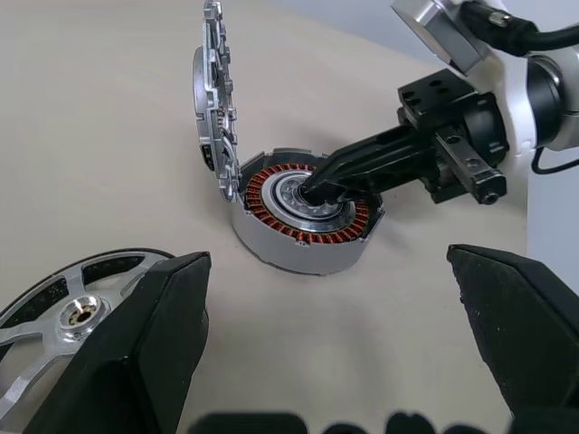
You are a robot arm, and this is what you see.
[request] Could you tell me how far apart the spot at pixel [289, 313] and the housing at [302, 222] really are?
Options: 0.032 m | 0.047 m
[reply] 0.047 m
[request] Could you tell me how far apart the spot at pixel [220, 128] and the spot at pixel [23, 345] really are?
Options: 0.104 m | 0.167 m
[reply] 0.104 m
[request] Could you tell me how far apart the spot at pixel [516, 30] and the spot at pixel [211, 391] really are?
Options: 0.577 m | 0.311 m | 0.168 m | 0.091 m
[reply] 0.168 m
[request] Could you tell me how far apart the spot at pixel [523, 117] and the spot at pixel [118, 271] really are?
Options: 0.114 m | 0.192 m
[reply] 0.192 m
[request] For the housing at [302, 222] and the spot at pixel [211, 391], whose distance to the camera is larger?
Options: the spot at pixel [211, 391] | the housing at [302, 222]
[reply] the housing at [302, 222]
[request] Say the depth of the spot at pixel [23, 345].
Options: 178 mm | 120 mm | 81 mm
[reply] 120 mm
